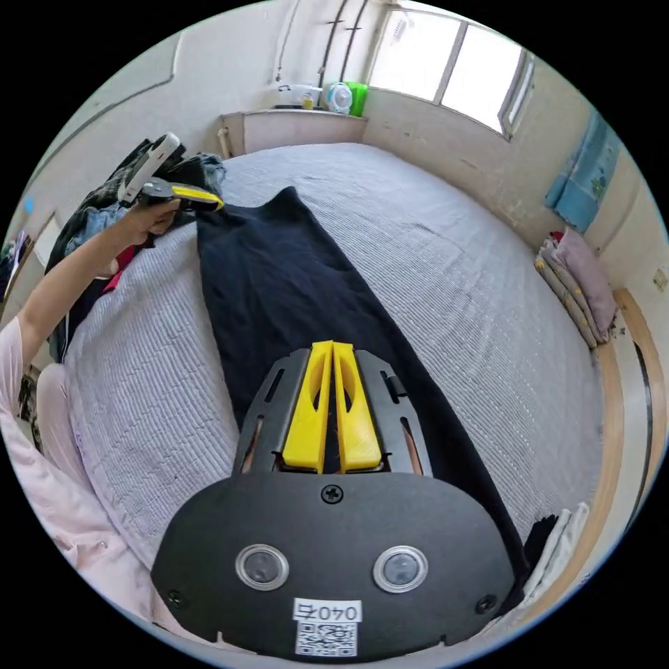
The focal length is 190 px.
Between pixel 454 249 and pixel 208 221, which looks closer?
pixel 208 221

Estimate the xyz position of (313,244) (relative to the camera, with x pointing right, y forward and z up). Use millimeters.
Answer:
(-48, 391, 213)

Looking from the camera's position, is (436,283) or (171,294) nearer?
(171,294)

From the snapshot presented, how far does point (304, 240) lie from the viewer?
392mm

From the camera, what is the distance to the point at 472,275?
499mm

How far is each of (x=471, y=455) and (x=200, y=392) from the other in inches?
16.54

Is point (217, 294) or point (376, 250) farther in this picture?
point (376, 250)

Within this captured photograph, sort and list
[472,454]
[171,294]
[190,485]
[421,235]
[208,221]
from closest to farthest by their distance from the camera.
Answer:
[190,485]
[472,454]
[171,294]
[208,221]
[421,235]

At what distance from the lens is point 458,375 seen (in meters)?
0.332

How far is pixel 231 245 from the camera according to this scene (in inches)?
14.01

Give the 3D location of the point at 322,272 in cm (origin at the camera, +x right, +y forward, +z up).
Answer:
(-2.6, 34.8, 12.9)

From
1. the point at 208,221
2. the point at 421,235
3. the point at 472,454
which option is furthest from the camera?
the point at 421,235

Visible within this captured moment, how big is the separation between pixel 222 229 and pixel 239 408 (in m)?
0.415

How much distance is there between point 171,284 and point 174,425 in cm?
28.0

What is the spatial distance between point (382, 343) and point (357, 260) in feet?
0.737

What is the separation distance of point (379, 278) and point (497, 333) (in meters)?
0.351

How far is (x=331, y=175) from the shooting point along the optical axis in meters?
0.666

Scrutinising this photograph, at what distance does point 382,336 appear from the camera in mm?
308

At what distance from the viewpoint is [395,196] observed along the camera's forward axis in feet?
2.150

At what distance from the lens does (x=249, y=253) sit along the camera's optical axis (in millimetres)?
355

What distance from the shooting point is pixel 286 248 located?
37.5 centimetres

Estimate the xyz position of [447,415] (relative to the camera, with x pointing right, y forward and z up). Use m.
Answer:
(0.163, 0.245, -0.107)

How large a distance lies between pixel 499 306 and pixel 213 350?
0.726 meters
